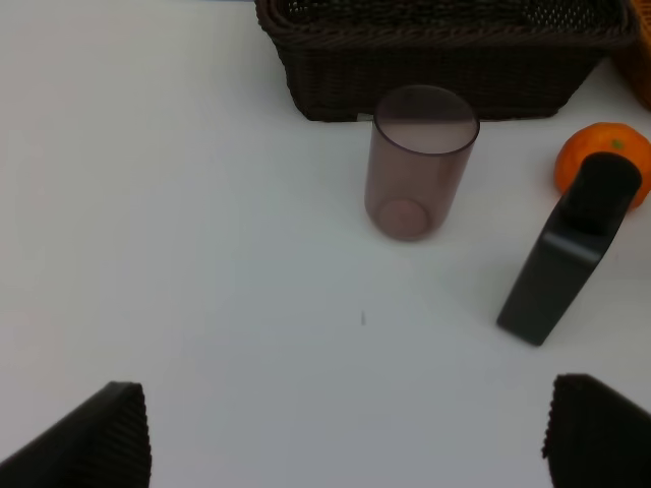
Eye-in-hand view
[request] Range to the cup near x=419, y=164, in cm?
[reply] Depth: 38.6 cm.
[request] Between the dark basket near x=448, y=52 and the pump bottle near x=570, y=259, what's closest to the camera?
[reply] Looks like the pump bottle.
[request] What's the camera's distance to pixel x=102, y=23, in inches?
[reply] It's 23.2 in away.
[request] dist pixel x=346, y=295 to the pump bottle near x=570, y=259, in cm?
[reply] I get 15.3 cm.
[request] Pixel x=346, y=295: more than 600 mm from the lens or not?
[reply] no
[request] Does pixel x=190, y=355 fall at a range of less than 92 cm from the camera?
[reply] yes
